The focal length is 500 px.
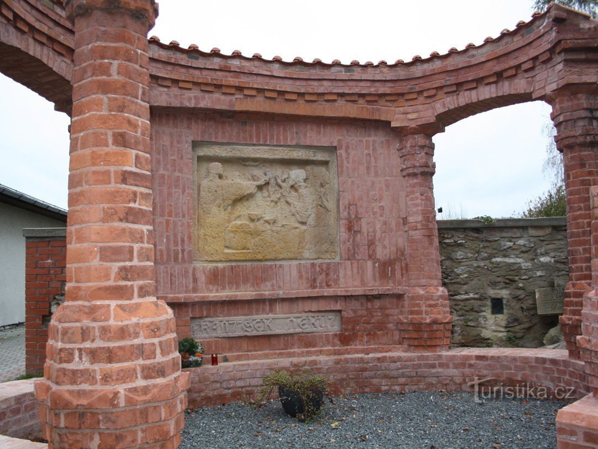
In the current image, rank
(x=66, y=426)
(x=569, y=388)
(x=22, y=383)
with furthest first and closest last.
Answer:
(x=569, y=388) > (x=22, y=383) > (x=66, y=426)

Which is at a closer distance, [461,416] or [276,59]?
[461,416]

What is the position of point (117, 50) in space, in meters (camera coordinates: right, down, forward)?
(-1.06, -1.02, 2.96)

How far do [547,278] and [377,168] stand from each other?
131 inches

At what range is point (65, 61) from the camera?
584 cm

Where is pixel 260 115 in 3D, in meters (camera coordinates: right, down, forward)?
(-0.56, -1.59, 7.37)

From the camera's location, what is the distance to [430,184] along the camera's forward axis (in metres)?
7.74

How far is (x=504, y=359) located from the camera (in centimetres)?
712

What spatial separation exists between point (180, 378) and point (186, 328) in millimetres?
3995

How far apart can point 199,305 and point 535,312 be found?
5.37 metres

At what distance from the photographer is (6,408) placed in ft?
16.0

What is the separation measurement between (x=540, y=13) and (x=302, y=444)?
6.07 metres

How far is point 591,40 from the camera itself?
623 centimetres

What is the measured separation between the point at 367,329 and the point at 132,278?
5168mm

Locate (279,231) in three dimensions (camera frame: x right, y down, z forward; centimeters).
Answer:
(-29, 10, 743)

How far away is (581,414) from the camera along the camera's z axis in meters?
3.90

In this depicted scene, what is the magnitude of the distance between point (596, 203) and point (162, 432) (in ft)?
12.6

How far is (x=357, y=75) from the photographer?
768 cm

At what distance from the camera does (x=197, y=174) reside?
7.18 meters

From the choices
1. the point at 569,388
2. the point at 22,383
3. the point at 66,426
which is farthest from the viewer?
the point at 569,388

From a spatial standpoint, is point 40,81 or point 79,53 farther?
point 40,81

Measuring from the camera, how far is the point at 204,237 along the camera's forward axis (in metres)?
7.10

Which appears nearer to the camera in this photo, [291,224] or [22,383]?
[22,383]
